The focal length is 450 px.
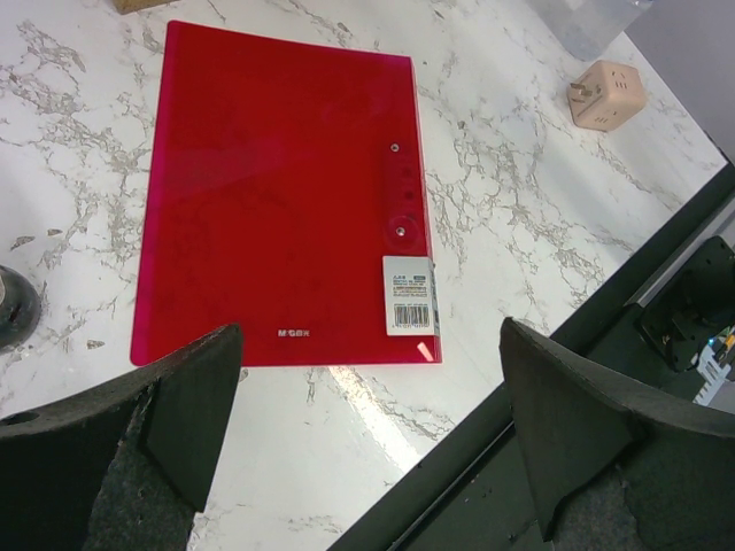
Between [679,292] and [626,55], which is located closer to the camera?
[679,292]

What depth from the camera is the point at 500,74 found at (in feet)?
1.72

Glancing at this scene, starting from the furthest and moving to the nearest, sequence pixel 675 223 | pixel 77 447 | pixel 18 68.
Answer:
pixel 675 223
pixel 18 68
pixel 77 447

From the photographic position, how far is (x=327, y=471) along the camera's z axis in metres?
0.34

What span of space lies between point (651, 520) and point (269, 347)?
0.31 meters

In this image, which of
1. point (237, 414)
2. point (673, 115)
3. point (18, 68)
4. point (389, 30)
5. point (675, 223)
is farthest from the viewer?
point (673, 115)

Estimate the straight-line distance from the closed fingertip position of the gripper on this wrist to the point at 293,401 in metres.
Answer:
0.22

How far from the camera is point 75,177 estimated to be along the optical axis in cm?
34.3

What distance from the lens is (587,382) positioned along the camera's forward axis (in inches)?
3.55

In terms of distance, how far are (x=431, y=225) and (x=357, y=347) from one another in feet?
0.47

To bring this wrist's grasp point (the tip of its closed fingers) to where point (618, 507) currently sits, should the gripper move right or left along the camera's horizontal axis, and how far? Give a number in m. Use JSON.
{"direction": "right", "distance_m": 0.043}

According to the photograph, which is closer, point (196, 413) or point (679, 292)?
point (196, 413)

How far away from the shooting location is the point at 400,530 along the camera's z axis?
13.52 inches

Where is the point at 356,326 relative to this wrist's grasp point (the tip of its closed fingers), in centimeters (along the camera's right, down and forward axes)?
(-1.3, 2.2, 22.4)

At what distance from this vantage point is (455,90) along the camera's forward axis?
19.47 inches

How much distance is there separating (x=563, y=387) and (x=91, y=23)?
0.47 m

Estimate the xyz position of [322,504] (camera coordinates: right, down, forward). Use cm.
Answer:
(-3.8, 16.8, 33.1)

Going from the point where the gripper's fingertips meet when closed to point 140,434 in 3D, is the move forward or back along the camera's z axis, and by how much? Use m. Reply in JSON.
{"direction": "back", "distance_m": 0.063}

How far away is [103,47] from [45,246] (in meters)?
0.18

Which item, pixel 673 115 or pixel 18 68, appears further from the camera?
pixel 673 115

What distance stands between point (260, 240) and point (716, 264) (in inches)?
19.92

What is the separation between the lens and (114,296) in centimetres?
32.7

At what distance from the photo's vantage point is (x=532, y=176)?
0.49m

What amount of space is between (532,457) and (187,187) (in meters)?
0.34

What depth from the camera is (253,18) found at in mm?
439

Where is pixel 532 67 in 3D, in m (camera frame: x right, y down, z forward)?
(0.194, -0.259, 0.547)

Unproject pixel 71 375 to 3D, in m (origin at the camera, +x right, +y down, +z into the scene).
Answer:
(-0.207, 0.067, 0.305)
